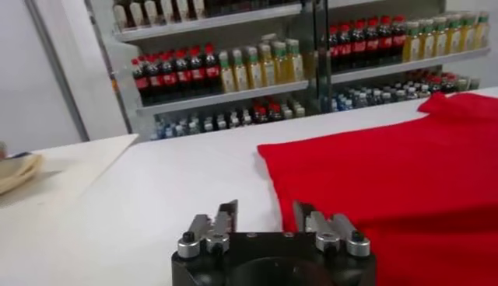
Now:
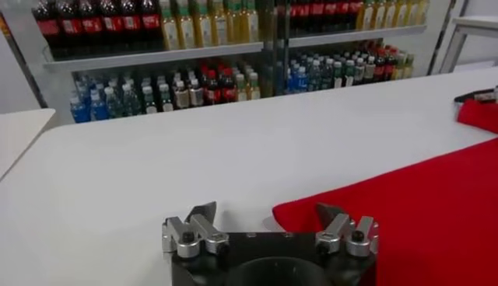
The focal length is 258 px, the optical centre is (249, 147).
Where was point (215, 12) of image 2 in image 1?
[264, 59]
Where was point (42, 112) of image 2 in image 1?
[129, 136]
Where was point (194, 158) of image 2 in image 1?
[218, 160]
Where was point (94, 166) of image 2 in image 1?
[155, 165]
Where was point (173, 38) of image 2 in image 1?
[229, 83]
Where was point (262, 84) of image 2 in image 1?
hidden
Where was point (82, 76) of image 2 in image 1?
[161, 118]
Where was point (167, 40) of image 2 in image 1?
[225, 85]
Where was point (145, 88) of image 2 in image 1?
[206, 125]
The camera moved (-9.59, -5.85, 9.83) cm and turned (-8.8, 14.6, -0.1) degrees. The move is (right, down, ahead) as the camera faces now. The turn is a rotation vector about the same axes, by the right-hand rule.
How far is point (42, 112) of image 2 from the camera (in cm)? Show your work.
Match in image 1: (129, 136)
Lens distortion: small
With the camera's turn undone = (129, 136) rotated by (8.8, -14.6, 0.1) degrees = (32, 90)
Disparity in y = 90 - 112 = -22 px
Pixels from centre = 90 - 147 = -57 px
Depth = (focal length * move down - pixels from centre * move ahead) / disparity = (258 * (-5.85) - (-57) * 9.83) / (-22) = (-1509.3 - (-560.31)) / (-22) = -948.99 / (-22) = 43.1 cm
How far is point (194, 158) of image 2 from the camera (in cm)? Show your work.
Match in image 1: (218, 160)
Lens distortion: small
With the camera's turn undone = (218, 160) rotated by (8.8, -14.6, 0.1) degrees = (147, 119)
Disparity in x = 147 - 194 = -47 px
Pixels from centre = 147 - 249 = -102 px
Depth = (focal length * move right - pixels from centre * move ahead) / disparity = (258 * (-9.59) - (-102) * 9.83) / (-47) = (-2474.22 - (-1002.66)) / (-47) = -1471.56 / (-47) = 31.3 cm
